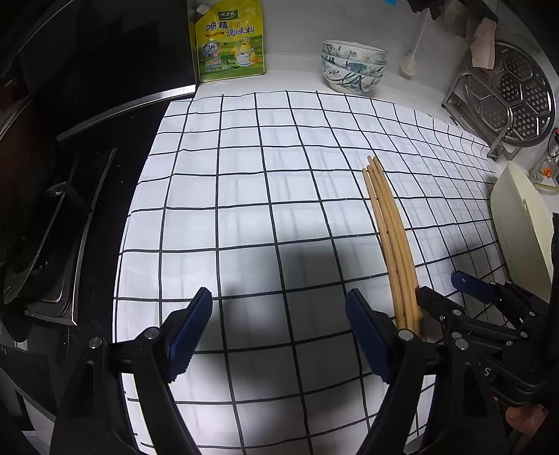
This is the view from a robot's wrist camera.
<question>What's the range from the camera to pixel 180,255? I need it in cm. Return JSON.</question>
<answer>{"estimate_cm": 15.5}</answer>
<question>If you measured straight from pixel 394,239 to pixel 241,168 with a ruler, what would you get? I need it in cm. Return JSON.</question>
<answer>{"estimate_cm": 16.3}</answer>
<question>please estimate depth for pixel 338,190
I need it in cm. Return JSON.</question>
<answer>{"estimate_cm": 20.2}</answer>
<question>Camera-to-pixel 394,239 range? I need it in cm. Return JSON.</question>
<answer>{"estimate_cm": 17.8}</answer>
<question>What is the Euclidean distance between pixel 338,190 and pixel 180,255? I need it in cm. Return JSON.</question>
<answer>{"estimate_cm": 15.5}</answer>
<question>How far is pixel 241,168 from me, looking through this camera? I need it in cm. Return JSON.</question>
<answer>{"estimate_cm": 20.4}</answer>
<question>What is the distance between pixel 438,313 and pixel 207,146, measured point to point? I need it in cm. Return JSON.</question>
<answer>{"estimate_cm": 26.9}</answer>
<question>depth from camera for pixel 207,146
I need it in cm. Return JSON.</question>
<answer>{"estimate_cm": 21.4}</answer>
